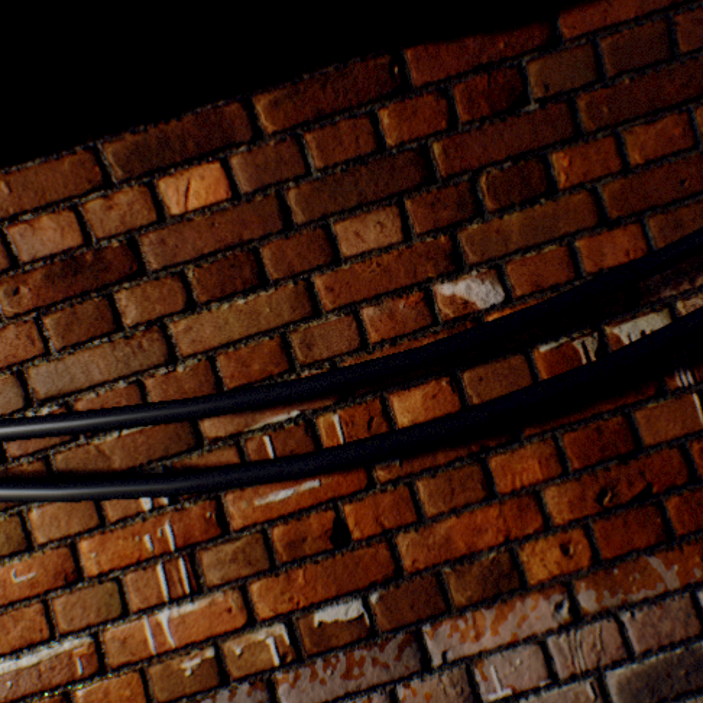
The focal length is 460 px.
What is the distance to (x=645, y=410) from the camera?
2.97 ft

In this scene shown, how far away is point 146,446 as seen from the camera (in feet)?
3.32

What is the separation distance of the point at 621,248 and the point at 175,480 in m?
1.00

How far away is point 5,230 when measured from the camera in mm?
990

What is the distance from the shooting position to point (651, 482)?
2.95 ft

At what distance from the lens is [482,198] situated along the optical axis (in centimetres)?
93

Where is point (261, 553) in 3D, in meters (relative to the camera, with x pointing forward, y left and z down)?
(0.98, 0.18, 0.41)

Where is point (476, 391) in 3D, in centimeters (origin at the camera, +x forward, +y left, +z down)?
(94, -26, 8)

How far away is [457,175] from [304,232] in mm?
337

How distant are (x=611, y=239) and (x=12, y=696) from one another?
1537 millimetres

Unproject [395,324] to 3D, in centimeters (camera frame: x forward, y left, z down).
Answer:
(96, -10, -6)

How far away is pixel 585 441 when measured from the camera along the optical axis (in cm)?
92

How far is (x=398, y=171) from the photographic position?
93 centimetres

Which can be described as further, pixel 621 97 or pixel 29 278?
pixel 29 278

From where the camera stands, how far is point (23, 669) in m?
1.03

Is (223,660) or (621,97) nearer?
(621,97)

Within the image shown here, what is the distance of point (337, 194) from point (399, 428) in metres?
0.49

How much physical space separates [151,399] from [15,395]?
283 millimetres

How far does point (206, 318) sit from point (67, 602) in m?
0.64

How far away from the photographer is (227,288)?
3.22 ft
